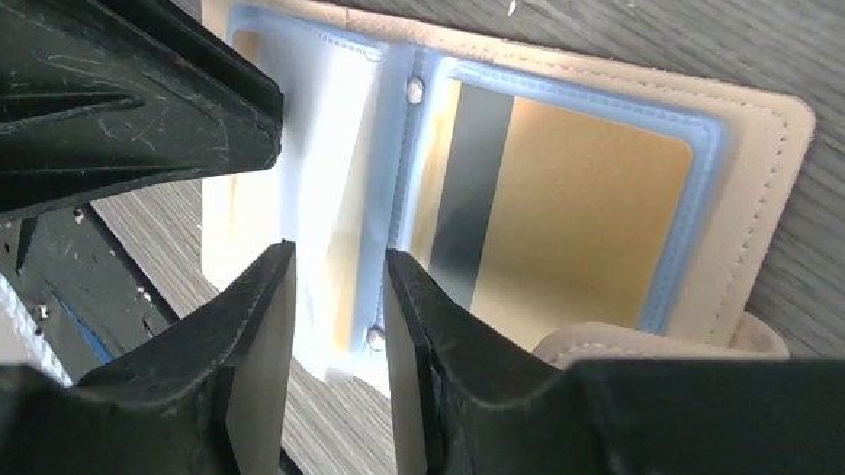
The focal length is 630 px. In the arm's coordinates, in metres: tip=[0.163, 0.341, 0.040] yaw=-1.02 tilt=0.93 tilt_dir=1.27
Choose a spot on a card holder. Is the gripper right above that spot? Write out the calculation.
Card holder: at (626, 173)
Going straight down, the gripper lands at: (391, 238)
Error right in the image ≈ 0.057 m
Error up in the image ≈ 0.026 m
Image right, in the arm's axes = (cos(yaw), sin(yaw)) = (cos(-1.02), sin(-1.02)) = (0.523, -0.852)
Image up, in the arm's axes = (-sin(yaw), cos(yaw)) = (0.852, 0.523)
Move = error right × image right + error up × image up = 0.057 × (0.523, -0.852) + 0.026 × (0.852, 0.523) = (0.052, -0.035) m
Target = tip + move = (0.163, 0.341) + (0.052, -0.035) = (0.215, 0.306) m
Length of the move = √(0.052² + (-0.035)²) = 0.063 m
Lined up (within 0.02 m)? 0.063 ≥ 0.02, so no
